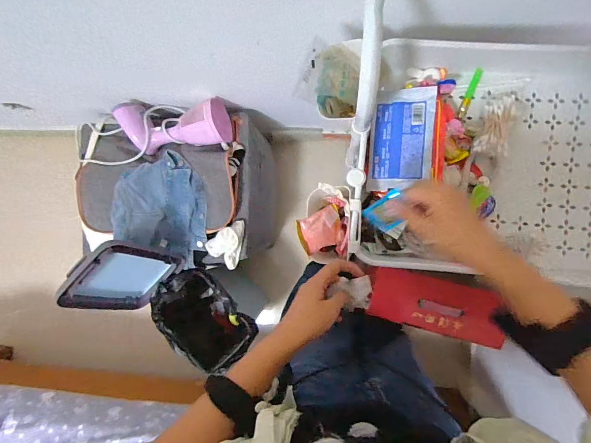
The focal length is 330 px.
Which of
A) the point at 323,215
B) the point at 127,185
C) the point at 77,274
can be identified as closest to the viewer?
the point at 323,215

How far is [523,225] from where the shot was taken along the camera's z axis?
0.48 meters

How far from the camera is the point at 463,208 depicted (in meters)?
0.31

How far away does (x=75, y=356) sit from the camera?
162.1cm

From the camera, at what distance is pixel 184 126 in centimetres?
87.5

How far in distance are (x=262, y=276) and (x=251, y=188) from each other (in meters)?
0.36

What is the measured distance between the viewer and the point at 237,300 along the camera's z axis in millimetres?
1064

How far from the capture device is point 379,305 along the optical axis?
0.86 m

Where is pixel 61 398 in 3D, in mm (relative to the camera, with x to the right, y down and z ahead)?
(-653, 493, 930)

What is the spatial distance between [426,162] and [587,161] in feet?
0.77

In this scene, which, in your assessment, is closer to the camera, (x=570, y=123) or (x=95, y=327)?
(x=570, y=123)

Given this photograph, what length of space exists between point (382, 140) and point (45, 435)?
1087 mm

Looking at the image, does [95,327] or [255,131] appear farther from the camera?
[95,327]

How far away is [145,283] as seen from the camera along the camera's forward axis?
0.93 metres

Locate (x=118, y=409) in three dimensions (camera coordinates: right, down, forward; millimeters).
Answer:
(-486, 515, 917)

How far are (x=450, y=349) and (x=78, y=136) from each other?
1.50m

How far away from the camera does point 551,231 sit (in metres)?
0.48

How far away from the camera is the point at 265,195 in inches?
40.99

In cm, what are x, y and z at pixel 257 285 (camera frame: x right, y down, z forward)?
(-12.9, 21.7, 113.0)

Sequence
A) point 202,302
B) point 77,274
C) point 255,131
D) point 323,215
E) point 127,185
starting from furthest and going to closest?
point 202,302, point 255,131, point 127,185, point 77,274, point 323,215

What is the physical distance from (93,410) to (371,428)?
0.86 m

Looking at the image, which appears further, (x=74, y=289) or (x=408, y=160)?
(x=74, y=289)

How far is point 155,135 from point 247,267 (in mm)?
489
